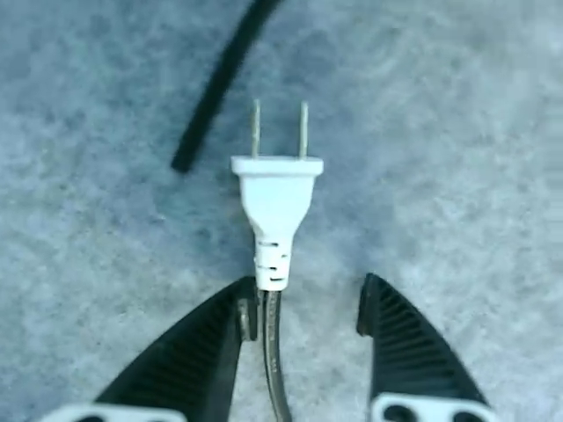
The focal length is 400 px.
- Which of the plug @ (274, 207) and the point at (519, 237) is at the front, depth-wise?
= plug @ (274, 207)
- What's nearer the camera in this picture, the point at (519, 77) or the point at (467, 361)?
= point at (519, 77)
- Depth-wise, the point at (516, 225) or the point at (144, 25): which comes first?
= point at (144, 25)
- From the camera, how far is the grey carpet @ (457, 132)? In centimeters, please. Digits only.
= 11.4
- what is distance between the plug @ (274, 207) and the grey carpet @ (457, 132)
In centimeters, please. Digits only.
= 5.7
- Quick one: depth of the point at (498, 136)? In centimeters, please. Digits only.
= 11.5
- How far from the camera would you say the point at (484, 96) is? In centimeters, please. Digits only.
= 11.1
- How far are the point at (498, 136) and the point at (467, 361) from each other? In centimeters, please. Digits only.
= 8.1
